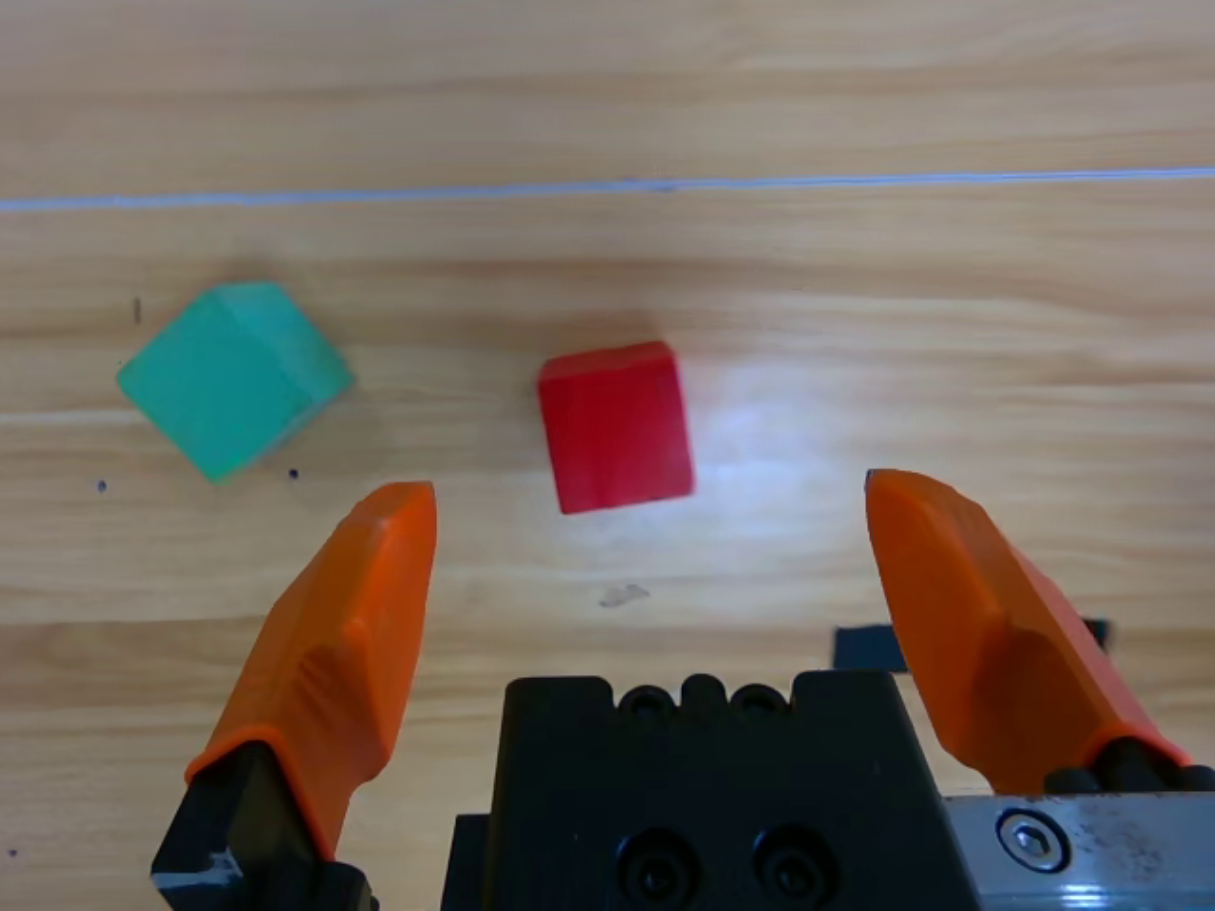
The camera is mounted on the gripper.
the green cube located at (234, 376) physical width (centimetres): 5.4
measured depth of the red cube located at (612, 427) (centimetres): 21.1
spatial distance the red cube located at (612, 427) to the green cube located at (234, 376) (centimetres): 10.5
